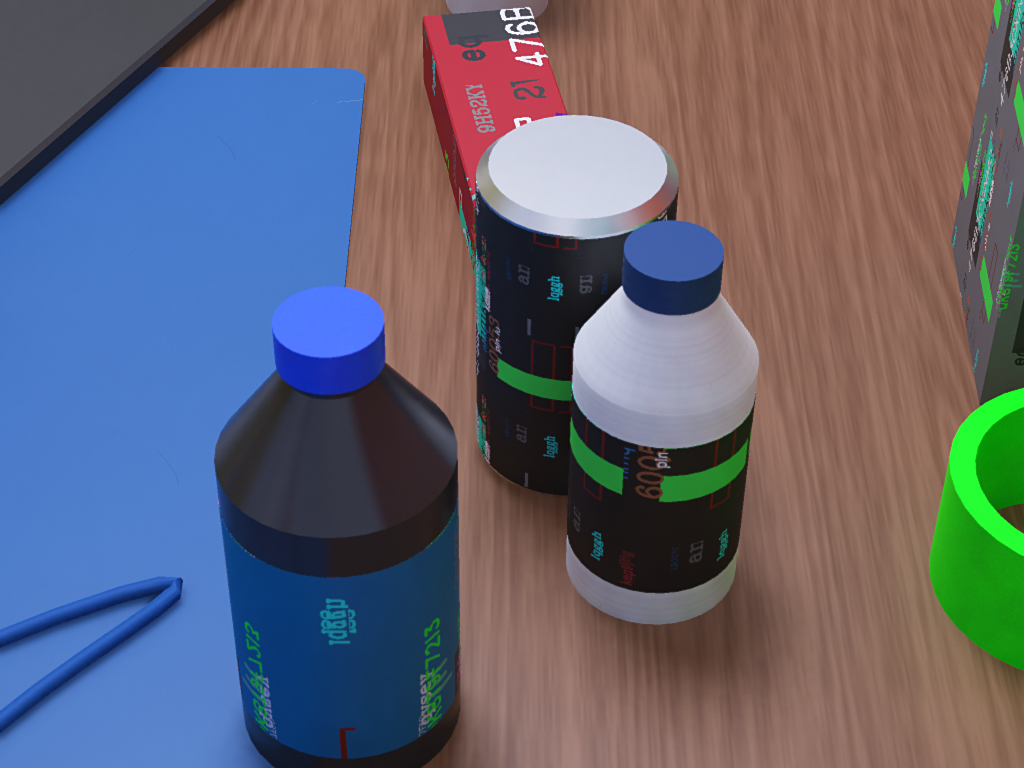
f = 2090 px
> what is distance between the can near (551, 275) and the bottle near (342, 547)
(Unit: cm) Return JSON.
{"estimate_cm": 14.0}
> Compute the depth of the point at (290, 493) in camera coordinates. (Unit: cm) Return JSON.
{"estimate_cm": 56.4}
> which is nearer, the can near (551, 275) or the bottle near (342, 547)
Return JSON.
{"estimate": "bottle"}
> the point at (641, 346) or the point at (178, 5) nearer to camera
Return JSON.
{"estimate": "point at (641, 346)"}
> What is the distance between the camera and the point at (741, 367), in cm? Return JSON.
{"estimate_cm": 63.7}
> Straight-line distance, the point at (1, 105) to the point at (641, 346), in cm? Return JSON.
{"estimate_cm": 38.5}
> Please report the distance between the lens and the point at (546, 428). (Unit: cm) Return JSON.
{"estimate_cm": 70.9}
